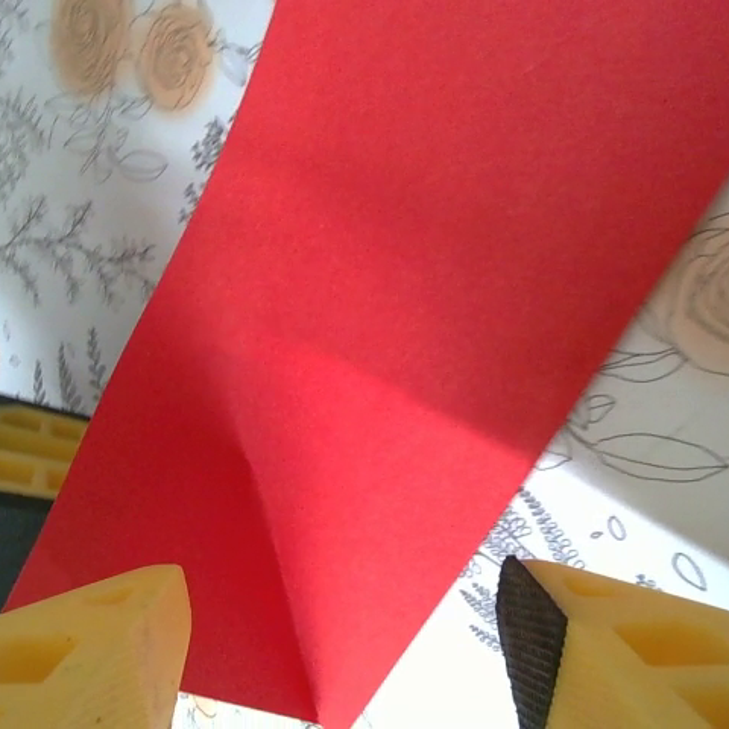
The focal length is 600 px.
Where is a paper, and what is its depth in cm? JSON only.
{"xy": [457, 228], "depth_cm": 11.6}
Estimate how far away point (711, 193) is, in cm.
9.5
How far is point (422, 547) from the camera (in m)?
0.131
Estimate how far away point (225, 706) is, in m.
0.179
